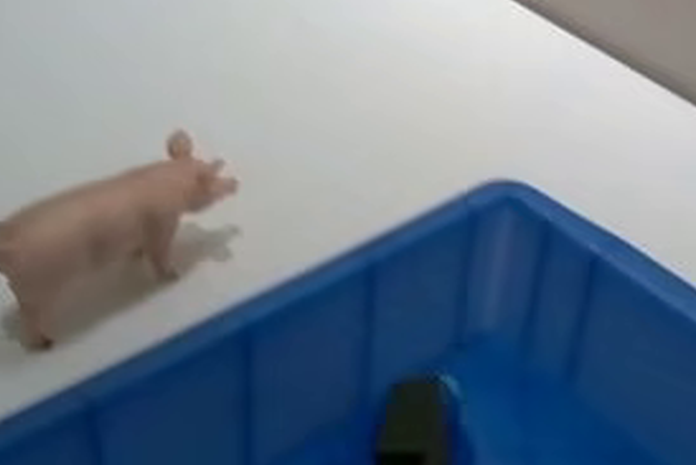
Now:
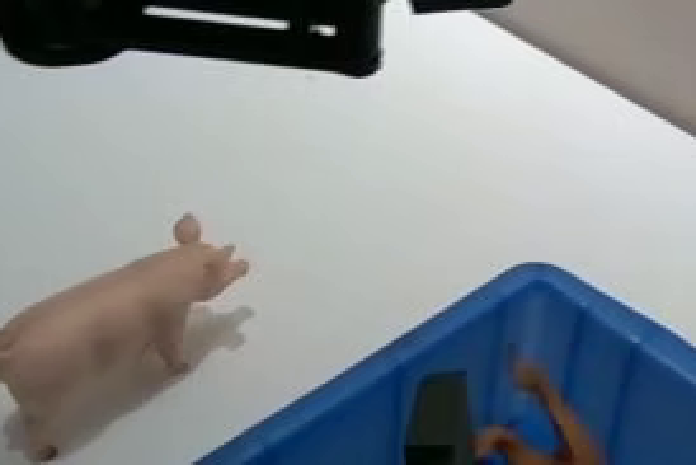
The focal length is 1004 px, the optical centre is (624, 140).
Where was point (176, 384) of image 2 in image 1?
[165, 291]
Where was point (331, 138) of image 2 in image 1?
[321, 75]
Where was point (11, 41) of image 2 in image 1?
out of view
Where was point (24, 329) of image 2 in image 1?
[24, 221]
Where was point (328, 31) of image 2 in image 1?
out of view
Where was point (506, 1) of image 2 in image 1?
out of view
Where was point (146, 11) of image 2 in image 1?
out of view
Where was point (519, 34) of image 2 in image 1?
out of view
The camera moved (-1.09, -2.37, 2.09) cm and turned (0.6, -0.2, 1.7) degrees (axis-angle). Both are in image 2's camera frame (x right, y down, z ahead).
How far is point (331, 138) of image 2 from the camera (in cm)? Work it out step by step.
Same point in image 1: (321, 75)
Lens distortion: small
With the camera's turn undone = (321, 75) rotated by (-0.6, 0.2, -1.7) degrees = (323, 95)
Disparity in y = 95 - 138 = -43 px
Pixels from centre = 95 - 140 = -45 px
Depth = (focal length × move down - pixels from centre × move ahead) / disparity = (1004 × (-2.37) - (-45) × 2.09) / (-43) = (-2379.48 - (-94.05)) / (-43) = -2285.43 / (-43) = 53.1 cm
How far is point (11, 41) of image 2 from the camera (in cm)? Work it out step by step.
Same point in image 1: out of view, so can't triangulate
Estimated depth ≈ 14.2 cm
